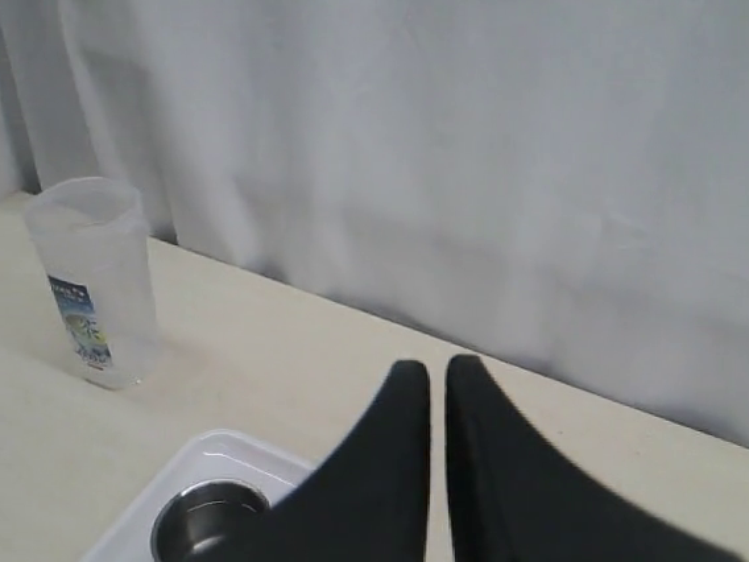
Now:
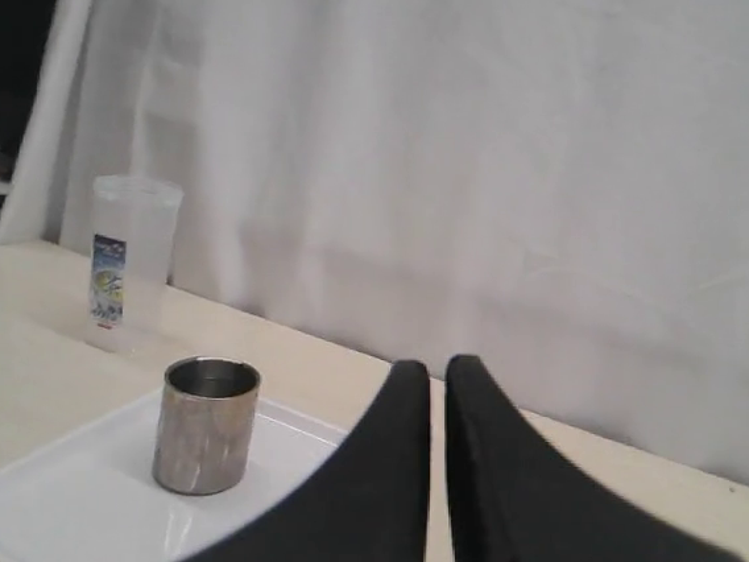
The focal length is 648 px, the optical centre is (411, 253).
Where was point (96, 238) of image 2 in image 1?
[51, 280]
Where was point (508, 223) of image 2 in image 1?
[580, 186]
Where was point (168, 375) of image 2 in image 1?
[156, 541]
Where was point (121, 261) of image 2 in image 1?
[89, 305]
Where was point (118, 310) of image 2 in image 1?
[104, 353]
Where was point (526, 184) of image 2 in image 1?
[607, 137]
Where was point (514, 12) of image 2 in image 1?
out of view
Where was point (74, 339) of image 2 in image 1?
[67, 376]
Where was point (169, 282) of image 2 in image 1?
[170, 240]
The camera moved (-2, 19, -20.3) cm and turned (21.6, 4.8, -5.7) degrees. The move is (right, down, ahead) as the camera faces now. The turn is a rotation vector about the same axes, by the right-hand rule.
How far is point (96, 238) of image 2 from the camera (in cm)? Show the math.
Same point in image 1: (51, 280)
Lens distortion: small
With the camera's turn undone = (51, 280) rotated by (-21.6, -4.8, 5.7) degrees = (-73, 504)
Disparity in y = 504 - 238 = 266 px
Pixels from centre = 504 - 253 = 251 px
Depth = (focal length × move down - pixels from centre × move ahead) / disparity = (648 × 19 - 251 × (-20.3)) / 266 = (12312 - (-5095.3)) / 266 = 17407.3 / 266 = 65.4 cm
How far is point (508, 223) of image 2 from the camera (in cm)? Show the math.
Same point in image 1: (580, 186)
Lens distortion: small
With the camera's turn undone = (580, 186) rotated by (-21.6, -4.8, 5.7) degrees = (521, 449)
Disparity in y = 449 - 223 = 226 px
Pixels from centre = 449 - 253 = 196 px
Depth = (focal length × move down - pixels from centre × move ahead) / disparity = (648 × 19 - 196 × (-20.3)) / 226 = (12312 - (-3978.8)) / 226 = 16290.8 / 226 = 72.1 cm
